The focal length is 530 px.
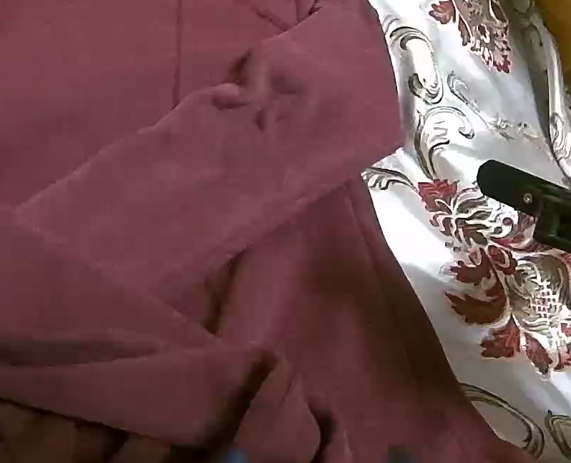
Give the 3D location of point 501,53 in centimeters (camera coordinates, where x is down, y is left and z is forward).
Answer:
(-18.9, -21.3, 49.2)

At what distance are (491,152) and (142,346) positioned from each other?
316mm

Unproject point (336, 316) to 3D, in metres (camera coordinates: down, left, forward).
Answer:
(0.047, -0.028, 0.290)

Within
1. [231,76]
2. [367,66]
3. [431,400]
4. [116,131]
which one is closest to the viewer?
[431,400]

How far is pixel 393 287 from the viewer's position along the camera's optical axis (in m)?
0.317

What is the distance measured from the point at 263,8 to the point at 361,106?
0.116m

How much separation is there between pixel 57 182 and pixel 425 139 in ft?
0.895

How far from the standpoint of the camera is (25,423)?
7.91 inches

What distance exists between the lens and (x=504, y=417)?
0.290 m

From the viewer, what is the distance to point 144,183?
0.296 m

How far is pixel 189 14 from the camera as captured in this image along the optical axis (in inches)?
14.30

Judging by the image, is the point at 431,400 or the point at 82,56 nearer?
the point at 431,400

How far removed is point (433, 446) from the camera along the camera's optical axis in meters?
0.252

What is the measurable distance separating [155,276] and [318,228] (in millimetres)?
106

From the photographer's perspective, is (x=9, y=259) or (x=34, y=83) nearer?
(x=9, y=259)

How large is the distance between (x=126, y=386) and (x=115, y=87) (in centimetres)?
18.7

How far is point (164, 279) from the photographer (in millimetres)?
270

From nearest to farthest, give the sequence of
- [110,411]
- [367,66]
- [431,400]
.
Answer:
[110,411]
[431,400]
[367,66]

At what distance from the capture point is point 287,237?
0.314 meters

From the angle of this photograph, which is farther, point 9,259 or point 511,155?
point 511,155

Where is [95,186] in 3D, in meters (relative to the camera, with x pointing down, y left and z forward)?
(-0.027, 0.103, 0.280)

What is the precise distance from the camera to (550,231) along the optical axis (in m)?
0.213

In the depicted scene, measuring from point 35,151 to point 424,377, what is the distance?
9.99 inches
